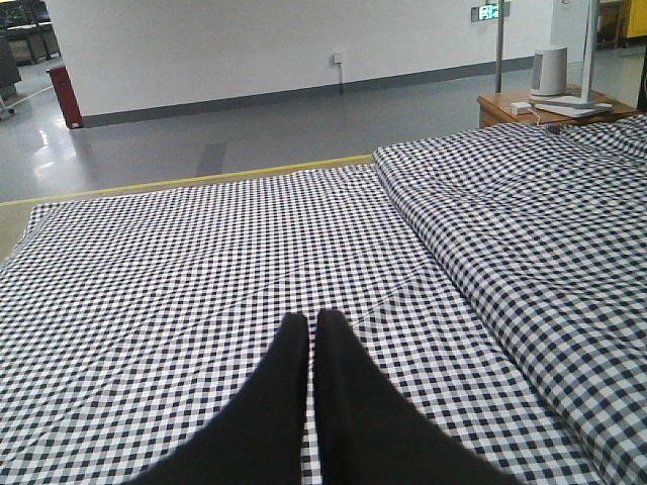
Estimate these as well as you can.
**Depth check: is the spot at pixel 555,198 in front of the spot at pixel 48,259 from the camera's point of view? (Y/N)**
Y

**How far back from the lens is the spot at pixel 567,463 in inches?**
21.6

**What's the range from the camera to the spot at pixel 438,400 in inches?**
26.1

**Depth reading at the spot at pixel 203,414 in inches?**
27.9

**Determine whether the spot at pixel 422,429 is positioned farther from the camera than the spot at pixel 227,187. (Y/N)**
N

**Estimate the true distance between the spot at pixel 567,463 and the spot at pixel 422,429. Use inches.**
23.3

